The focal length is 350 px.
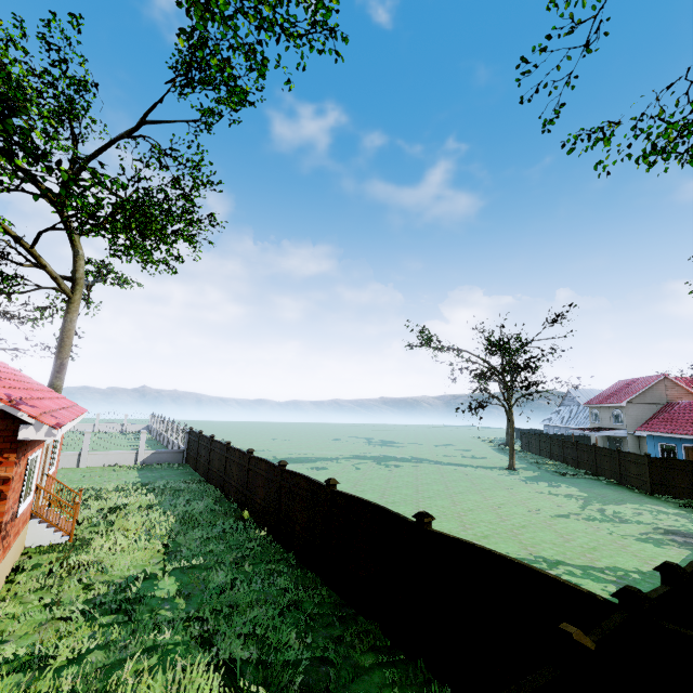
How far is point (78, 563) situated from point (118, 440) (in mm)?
33530

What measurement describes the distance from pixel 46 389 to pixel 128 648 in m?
11.4

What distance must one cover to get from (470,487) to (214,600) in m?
17.6

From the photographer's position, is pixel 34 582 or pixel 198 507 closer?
pixel 34 582

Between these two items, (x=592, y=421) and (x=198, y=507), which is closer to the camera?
(x=198, y=507)

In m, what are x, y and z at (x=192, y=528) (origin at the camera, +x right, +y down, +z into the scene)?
(-5.38, 6.36, 12.07)

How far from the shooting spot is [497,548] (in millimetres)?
11797

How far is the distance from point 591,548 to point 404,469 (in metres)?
15.4

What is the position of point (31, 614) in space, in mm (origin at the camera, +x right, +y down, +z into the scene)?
(-6358, 5417, 7004)

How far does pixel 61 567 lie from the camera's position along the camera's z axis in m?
8.70

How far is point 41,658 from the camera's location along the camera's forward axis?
584cm

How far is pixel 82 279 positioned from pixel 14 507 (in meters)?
24.9

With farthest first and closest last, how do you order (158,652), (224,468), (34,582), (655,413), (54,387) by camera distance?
(655,413) > (54,387) > (224,468) > (34,582) > (158,652)

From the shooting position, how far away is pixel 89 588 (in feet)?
26.8

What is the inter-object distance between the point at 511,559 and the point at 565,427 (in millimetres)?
60962

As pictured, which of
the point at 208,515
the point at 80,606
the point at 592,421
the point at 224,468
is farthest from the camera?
the point at 592,421

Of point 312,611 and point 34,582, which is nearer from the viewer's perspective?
point 312,611

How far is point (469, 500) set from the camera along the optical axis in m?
18.1

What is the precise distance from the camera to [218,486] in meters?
17.7

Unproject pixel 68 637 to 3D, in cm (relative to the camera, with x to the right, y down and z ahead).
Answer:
(-517, 541, 645)

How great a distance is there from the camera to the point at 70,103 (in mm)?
23547

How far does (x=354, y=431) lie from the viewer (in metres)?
72.4

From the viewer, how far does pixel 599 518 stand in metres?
16.0
